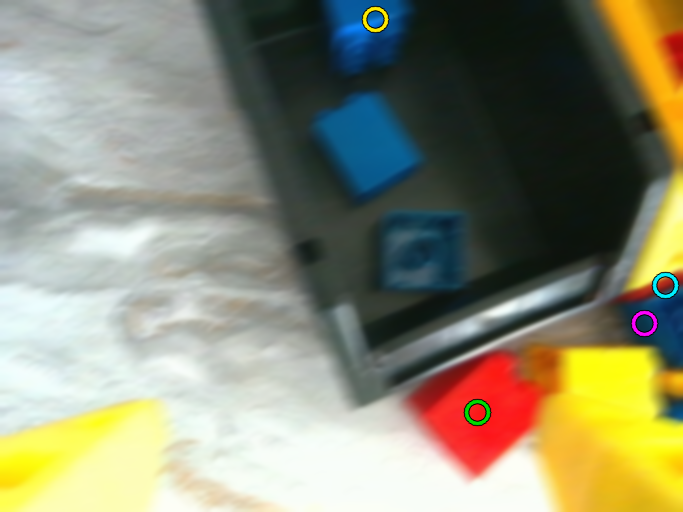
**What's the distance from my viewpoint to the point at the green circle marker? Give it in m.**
0.168

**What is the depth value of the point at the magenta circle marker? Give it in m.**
0.193

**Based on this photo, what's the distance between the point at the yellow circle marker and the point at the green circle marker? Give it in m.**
0.163

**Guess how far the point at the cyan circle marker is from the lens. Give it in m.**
0.192

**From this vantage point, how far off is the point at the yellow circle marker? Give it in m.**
0.183

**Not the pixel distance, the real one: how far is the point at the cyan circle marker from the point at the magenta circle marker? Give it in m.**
0.019

